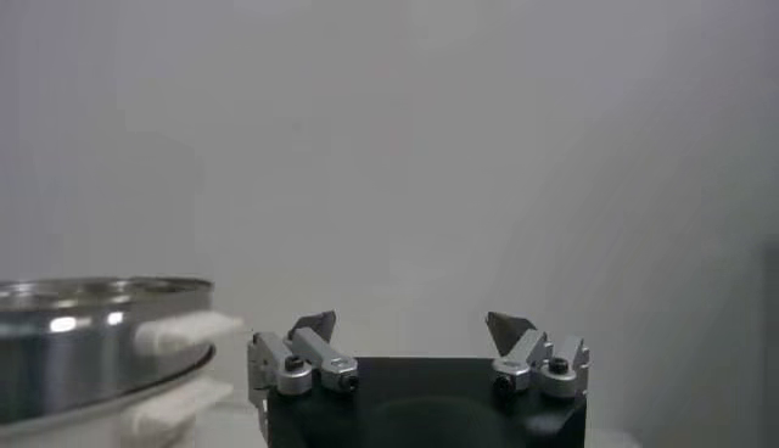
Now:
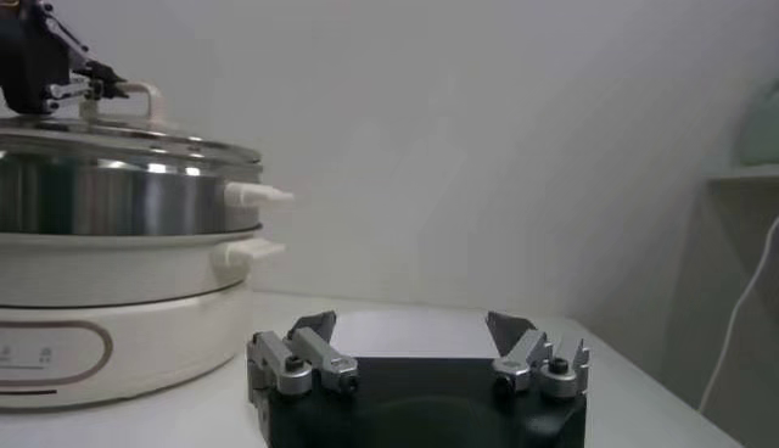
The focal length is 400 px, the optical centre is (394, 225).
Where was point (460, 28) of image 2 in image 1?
[452, 97]
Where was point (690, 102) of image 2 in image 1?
[739, 152]
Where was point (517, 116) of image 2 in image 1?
[528, 186]
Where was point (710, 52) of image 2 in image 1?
[753, 93]
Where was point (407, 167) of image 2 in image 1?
[404, 254]
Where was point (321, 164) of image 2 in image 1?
[309, 258]
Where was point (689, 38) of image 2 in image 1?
[723, 80]
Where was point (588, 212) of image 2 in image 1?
[629, 293]
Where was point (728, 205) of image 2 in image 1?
out of view
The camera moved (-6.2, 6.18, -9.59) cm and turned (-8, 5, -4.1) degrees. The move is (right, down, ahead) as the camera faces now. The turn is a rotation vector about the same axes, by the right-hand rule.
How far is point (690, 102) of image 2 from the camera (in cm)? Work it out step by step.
In image 1: (739, 152)
Lens distortion: small
With the camera's turn undone = (739, 152) rotated by (8, -5, 4.1) degrees = (697, 123)
Disparity in y = 123 − 102 = 21 px
Pixels from centre = 123 − 225 = -102 px
Depth = (focal length × move down − pixels from centre × move ahead) / disparity = (400 × 6.18 − (-102) × (-9.59)) / 21 = (2472 − 978.18) / 21 = 1493.82 / 21 = 71.1 cm
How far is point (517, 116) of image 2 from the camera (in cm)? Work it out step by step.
In image 1: (528, 186)
Lens distortion: small
With the camera's turn undone = (528, 186) rotated by (8, -5, 4.1) degrees = (497, 139)
Disparity in y = 139 − 116 = 23 px
Pixels from centre = 139 − 225 = -86 px
Depth = (focal length × move down − pixels from centre × move ahead) / disparity = (400 × 6.18 − (-86) × (-9.59)) / 23 = (2472 − 824.74) / 23 = 1647.26 / 23 = 71.6 cm
